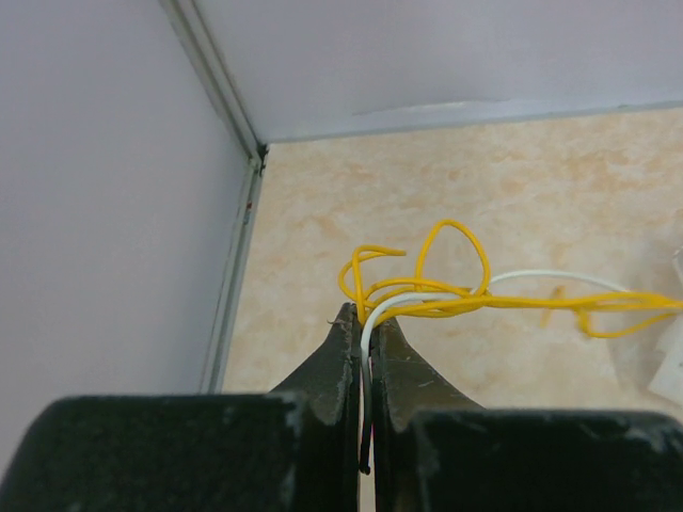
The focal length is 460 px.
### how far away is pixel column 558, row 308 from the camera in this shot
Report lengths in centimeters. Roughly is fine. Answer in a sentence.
From where the picture was taken, pixel column 558, row 308 is about 45cm away.

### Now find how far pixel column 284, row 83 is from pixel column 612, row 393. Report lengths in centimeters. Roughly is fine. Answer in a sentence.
The distance from pixel column 612, row 393 to pixel column 284, row 83 is 54cm.

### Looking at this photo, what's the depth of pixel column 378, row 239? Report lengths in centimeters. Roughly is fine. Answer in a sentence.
The estimated depth of pixel column 378, row 239 from the camera is 55cm.

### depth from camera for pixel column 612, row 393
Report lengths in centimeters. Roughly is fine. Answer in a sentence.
Pixel column 612, row 393 has a depth from the camera of 41cm.

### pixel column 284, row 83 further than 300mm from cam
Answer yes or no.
yes

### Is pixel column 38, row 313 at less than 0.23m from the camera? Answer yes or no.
no

